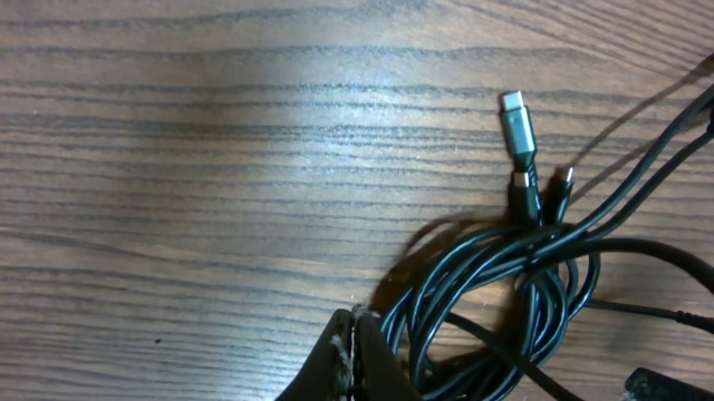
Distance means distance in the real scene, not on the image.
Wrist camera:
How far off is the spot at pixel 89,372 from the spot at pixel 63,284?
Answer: ~0.040m.
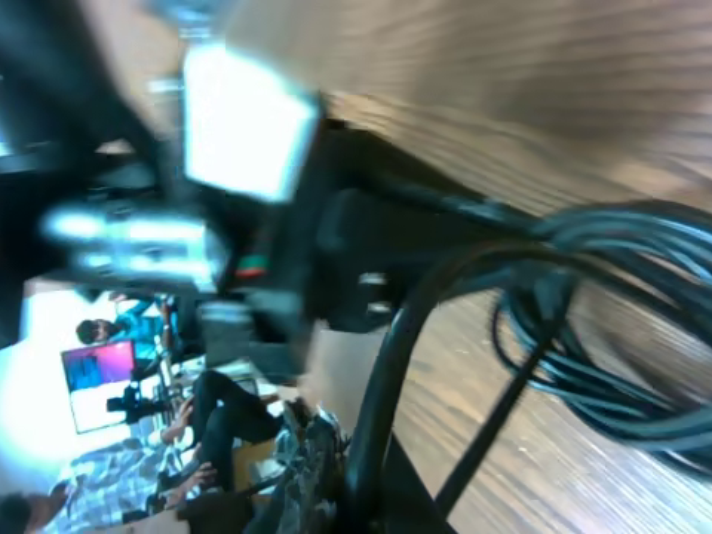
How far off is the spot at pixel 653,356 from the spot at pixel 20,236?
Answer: ~0.240m.
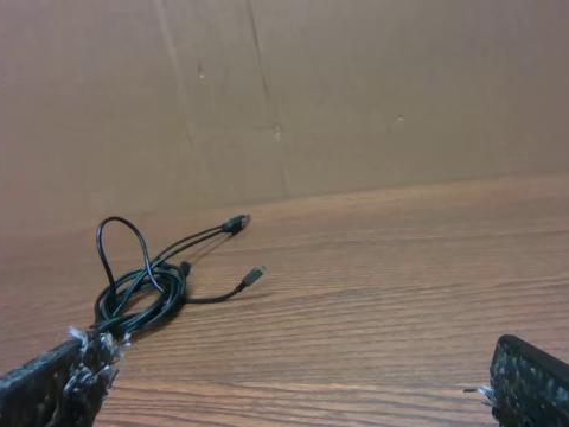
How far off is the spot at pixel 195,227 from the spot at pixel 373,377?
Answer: ~0.413m.
